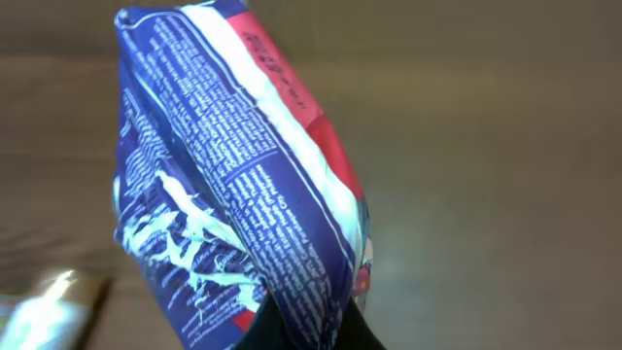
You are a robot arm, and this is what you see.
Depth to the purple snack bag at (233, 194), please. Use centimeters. Approx. 8.2 centimeters.
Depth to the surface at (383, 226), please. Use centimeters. Approx. 30.4 centimeters.
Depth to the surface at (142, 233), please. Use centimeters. Approx. 10.4 centimeters.
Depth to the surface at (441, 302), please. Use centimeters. Approx. 26.7 centimeters.
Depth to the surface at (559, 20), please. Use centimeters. Approx. 31.4 centimeters.
